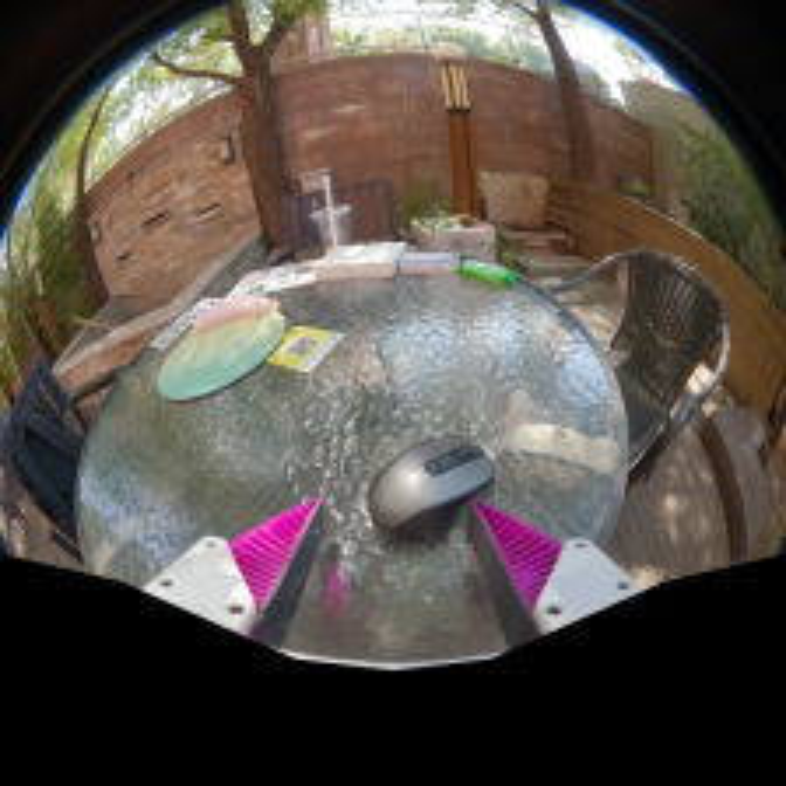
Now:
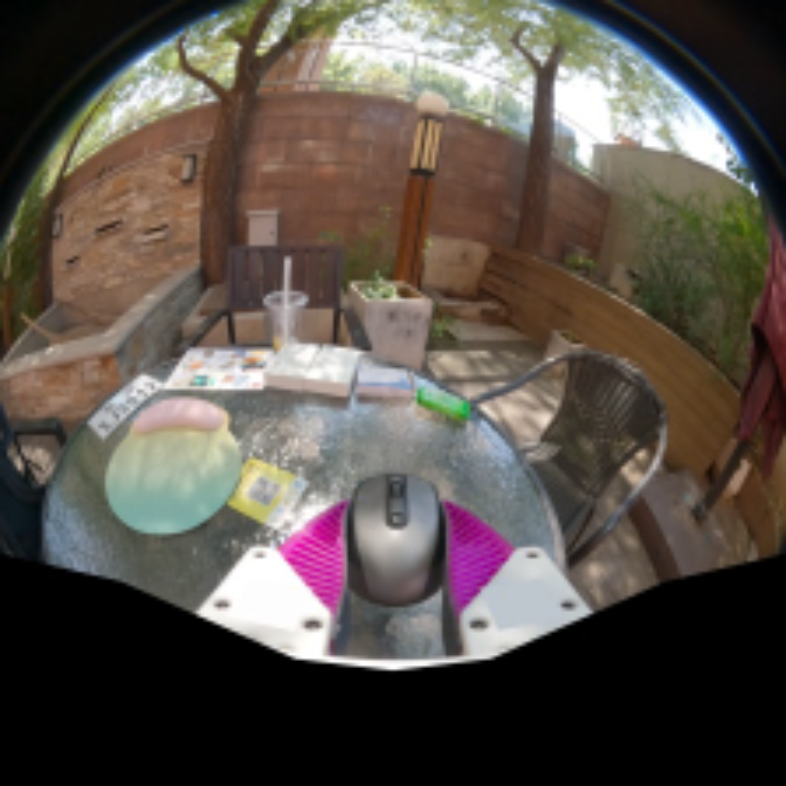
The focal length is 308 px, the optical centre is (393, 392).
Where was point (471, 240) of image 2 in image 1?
[528, 173]
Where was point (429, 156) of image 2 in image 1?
[461, 96]
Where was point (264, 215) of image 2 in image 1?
[316, 175]
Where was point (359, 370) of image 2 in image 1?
[403, 254]
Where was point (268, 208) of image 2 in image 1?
[318, 169]
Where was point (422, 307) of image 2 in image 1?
[486, 233]
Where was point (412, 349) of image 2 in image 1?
hidden
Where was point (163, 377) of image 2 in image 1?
[222, 295]
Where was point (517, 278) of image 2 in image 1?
[579, 207]
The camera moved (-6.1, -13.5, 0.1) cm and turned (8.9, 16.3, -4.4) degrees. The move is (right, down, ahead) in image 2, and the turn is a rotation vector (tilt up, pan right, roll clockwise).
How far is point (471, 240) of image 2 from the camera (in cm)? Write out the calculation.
Match in image 1: (528, 173)
Lens distortion: too large to triangulate
Depth ≈ 341.6 cm
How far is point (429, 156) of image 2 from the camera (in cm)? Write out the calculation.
Match in image 1: (461, 96)
Lens distortion: too large to triangulate
Depth ≈ 171.2 cm
